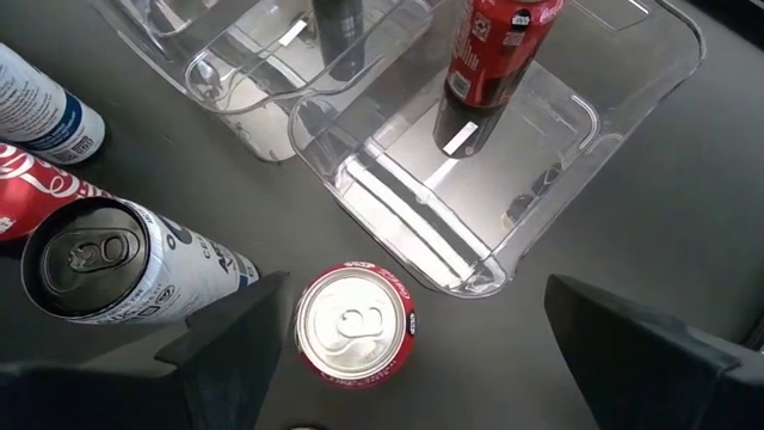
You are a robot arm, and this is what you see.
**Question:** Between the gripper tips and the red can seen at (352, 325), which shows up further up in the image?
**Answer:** the gripper tips

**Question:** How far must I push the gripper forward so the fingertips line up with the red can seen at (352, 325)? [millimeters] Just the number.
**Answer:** 66

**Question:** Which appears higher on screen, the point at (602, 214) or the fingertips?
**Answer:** the point at (602, 214)

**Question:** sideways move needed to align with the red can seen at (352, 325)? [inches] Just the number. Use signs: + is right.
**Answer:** -1.0

